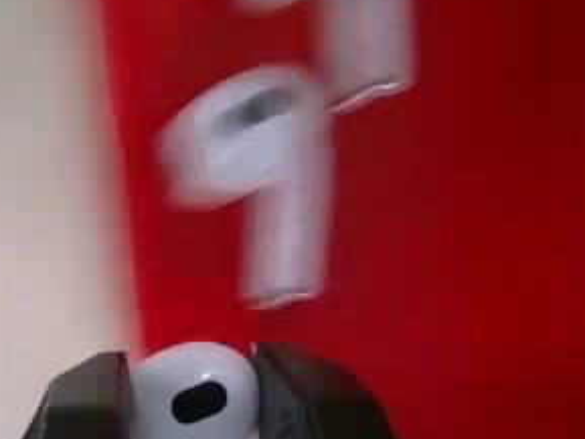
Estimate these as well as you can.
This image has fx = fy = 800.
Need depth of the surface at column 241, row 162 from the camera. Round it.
Looks like 13 cm.
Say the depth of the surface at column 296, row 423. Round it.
Maybe 8 cm.
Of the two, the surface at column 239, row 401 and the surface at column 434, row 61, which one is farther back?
The surface at column 434, row 61 is the more distant one.
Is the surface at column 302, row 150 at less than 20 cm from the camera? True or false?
True.
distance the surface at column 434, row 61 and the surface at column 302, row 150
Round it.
approx 3 cm
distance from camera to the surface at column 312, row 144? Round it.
The depth is 14 cm.
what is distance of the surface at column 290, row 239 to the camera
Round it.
The depth is 14 cm.
